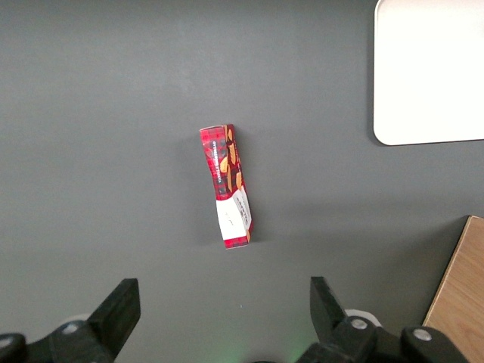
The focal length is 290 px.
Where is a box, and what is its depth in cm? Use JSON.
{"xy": [219, 144], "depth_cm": 47.7}
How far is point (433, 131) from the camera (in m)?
0.54
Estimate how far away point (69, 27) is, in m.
0.55
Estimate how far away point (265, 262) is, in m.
0.62
